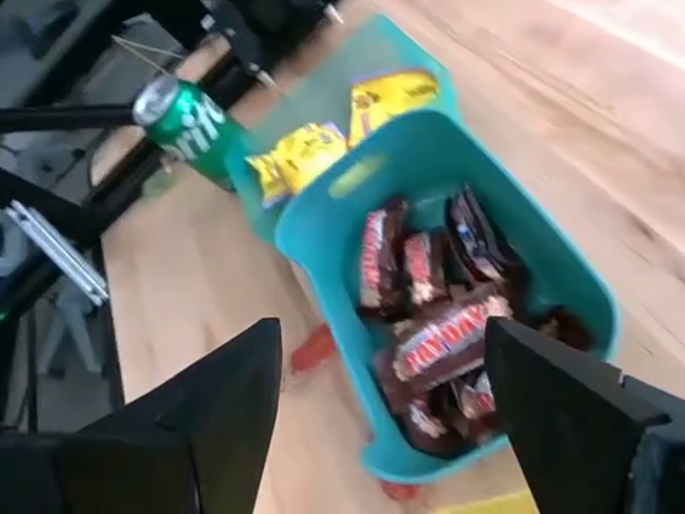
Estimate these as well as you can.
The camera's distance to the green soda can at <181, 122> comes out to forty-one centimetres.
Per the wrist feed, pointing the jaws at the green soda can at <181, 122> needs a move up.
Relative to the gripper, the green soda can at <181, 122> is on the left.
